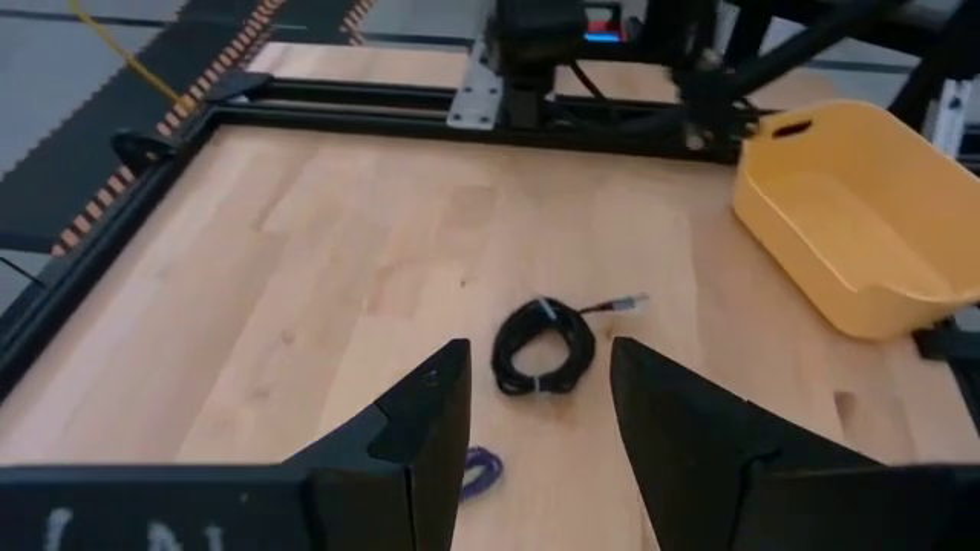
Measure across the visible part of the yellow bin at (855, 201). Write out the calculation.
Physical size ≈ 15.6 cm
Opposite edges: (791, 278), (938, 150)
Size in pixels = √((938 - 791)² + (278 - 150)²) = 195 px
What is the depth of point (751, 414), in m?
0.070
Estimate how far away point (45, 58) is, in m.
2.325
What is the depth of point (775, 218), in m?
0.408
